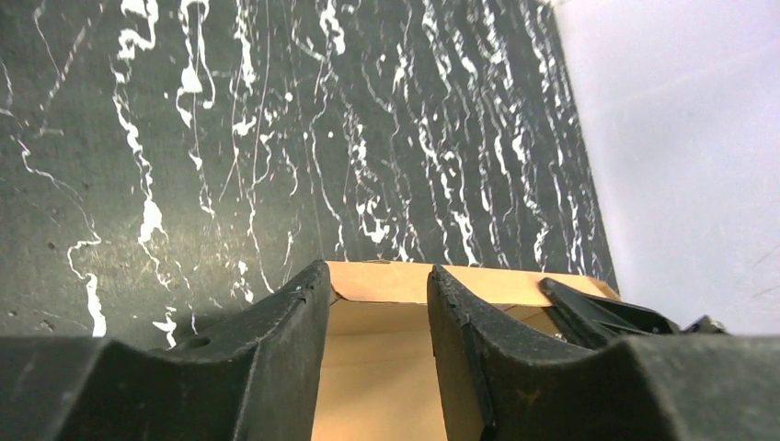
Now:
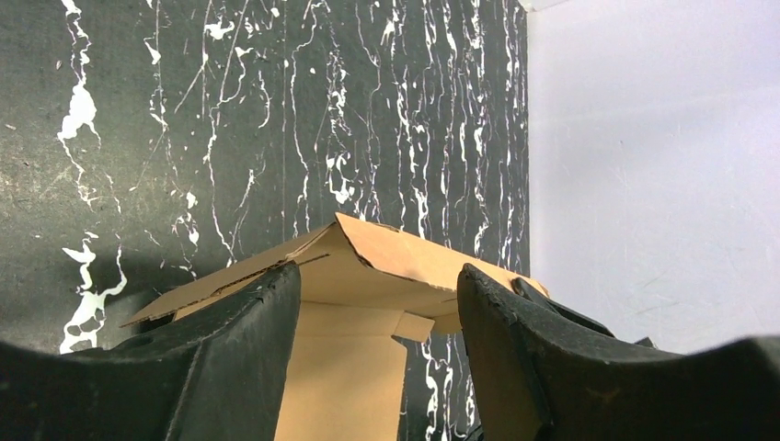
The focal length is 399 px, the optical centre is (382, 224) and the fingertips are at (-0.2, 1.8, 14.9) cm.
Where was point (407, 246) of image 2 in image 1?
[396, 274]
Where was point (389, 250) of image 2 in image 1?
[373, 281]
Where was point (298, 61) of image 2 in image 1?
[316, 130]
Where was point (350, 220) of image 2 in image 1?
[337, 264]
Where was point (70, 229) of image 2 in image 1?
[156, 307]
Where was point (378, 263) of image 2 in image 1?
[356, 295]
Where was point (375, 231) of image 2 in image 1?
[362, 268]
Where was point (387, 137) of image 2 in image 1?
[415, 172]
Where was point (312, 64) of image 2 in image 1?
[329, 129]
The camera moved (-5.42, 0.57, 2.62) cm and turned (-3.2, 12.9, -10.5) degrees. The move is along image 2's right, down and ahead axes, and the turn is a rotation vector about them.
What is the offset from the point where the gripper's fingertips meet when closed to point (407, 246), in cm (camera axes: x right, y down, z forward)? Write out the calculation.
Match in image 1: (396, 274)
Lens distortion: small
Without the rotation = (396, 274) rotated by (3.2, -12.9, 10.5) degrees = (298, 246)
Shift in x = 298 - 407 = -109 px
Pixels from centre = 298 - 382 = -84 px
Depth = (focal length × move right - pixels from centre × move ahead) / shift = (399 × (-5.42) - (-84) × 2.62) / (-109) = (-2162.58 - (-220.08)) / (-109) = -1942.5 / (-109) = 17.8 cm
Right of the camera = (x - centre x) × depth / focal length = (407 - 382) × 17.8 / 399 = 1.1 cm
Down from the camera = (y - centre y) × depth / focal length = (246 - 224) × 17.8 / 399 = 1.0 cm
From the fingertips = (right, down, depth) - fingertips = (1.1, 1.0, 17.8) - (-0.2, 1.8, 14.9) = (1.3, -0.8, 2.9) cm
If I closed now, would that point be between the fingertips? no
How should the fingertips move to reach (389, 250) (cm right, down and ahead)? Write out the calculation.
Match in image 1: (373, 281)
Lens distortion: small
Without the rotation = (373, 281) rotated by (3.2, -12.9, 10.5) degrees = (273, 249)
Shift in x = 273 - 389 = -116 px
Pixels from centre = 273 - 382 = -109 px
Depth = (focal length × move right - pixels from centre × move ahead) / shift = (399 × (-5.42) - (-109) × 2.62) / (-116) = (-2162.58 - (-285.58)) / (-116) = -1877 / (-116) = 16.2 cm
Right of the camera = (x - centre x) × depth / focal length = (389 - 382) × 16.2 / 399 = 0.3 cm
Down from the camera = (y - centre y) × depth / focal length = (250 - 224) × 16.2 / 399 = 1.1 cm
From the fingertips = (right, down, depth) - fingertips = (0.3, 1.1, 16.2) - (-0.2, 1.8, 14.9) = (0.5, -0.7, 1.3) cm
If I closed now, would that point be between the fingertips? maybe
